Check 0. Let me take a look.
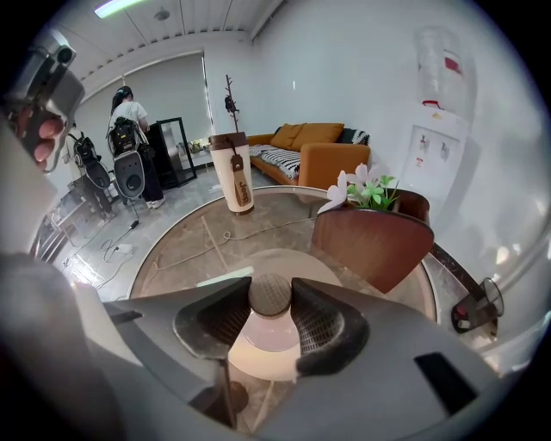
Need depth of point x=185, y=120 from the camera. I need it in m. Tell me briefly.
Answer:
Point x=185, y=120 is at a depth of 1.96 meters.
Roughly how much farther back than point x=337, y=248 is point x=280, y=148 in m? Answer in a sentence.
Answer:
The additional distance from the camera to point x=280, y=148, beyond point x=337, y=248, is 1.38 meters.
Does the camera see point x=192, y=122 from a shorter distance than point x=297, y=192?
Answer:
Nope.
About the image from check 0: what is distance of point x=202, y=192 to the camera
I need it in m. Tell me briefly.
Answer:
Along the camera's viewing axis, point x=202, y=192 is 1.57 meters out.
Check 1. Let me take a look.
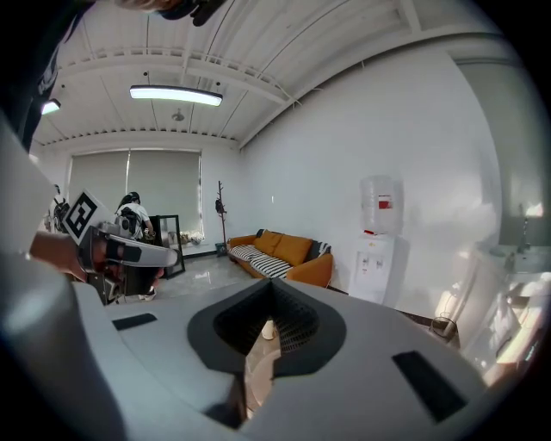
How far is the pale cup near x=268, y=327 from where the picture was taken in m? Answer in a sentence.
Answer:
The camera sees the pale cup near x=268, y=327 at a depth of 0.50 meters.
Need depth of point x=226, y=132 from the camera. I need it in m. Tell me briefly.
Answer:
Point x=226, y=132 has a depth from the camera of 2.64 meters.
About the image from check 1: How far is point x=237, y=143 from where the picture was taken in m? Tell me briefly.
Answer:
The distance from the camera to point x=237, y=143 is 3.14 meters.
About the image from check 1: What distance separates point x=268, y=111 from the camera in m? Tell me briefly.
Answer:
The depth at point x=268, y=111 is 2.03 meters.
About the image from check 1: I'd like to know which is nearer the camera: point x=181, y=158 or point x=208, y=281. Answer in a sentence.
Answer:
Of the two, point x=181, y=158 and point x=208, y=281, the one nearest the camera is point x=208, y=281.
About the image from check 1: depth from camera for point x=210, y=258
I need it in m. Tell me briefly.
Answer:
Point x=210, y=258 is at a depth of 2.79 meters.
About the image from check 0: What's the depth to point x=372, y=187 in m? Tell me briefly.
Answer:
The depth at point x=372, y=187 is 0.14 meters.
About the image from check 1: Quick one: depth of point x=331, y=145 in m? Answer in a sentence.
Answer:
Relative to the camera, point x=331, y=145 sits at a depth of 1.37 meters.
